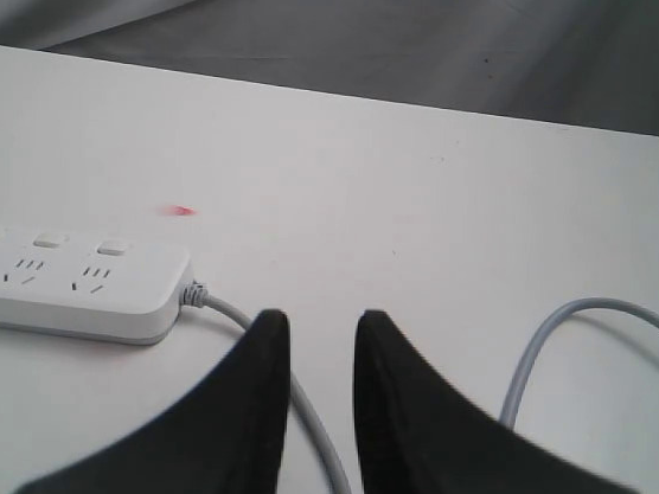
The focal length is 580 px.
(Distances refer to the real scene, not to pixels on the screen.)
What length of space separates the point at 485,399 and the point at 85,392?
22.3cm

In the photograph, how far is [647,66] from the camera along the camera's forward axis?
1.135 metres

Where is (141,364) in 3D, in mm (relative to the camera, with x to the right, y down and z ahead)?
(-109, 68, 343)

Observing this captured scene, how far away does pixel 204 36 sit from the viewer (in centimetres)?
121.5

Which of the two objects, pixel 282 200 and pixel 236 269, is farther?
pixel 282 200

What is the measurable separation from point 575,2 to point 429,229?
0.843 m

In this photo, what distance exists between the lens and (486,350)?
373 mm

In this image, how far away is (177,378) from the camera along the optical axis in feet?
1.103

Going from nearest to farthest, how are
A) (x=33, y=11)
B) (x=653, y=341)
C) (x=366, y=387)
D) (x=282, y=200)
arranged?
(x=366, y=387), (x=653, y=341), (x=282, y=200), (x=33, y=11)

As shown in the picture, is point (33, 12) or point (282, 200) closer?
point (282, 200)

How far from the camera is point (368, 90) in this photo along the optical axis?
1.242m

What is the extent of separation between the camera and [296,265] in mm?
427

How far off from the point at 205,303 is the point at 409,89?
3.181 feet

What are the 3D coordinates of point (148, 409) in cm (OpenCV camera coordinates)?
(-9.7, 8.7, 31.9)

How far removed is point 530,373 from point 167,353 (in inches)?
8.58

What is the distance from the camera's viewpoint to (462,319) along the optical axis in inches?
15.54

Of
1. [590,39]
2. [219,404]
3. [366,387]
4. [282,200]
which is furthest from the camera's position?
[590,39]

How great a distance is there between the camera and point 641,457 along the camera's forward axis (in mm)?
320

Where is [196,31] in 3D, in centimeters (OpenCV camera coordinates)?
(-28.1, -45.5, 121.0)

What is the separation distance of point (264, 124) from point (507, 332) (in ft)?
1.135

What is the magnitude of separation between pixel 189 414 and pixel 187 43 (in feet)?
4.170

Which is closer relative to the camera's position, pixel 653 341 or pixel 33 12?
pixel 653 341

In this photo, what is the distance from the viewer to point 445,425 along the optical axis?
0.076 meters
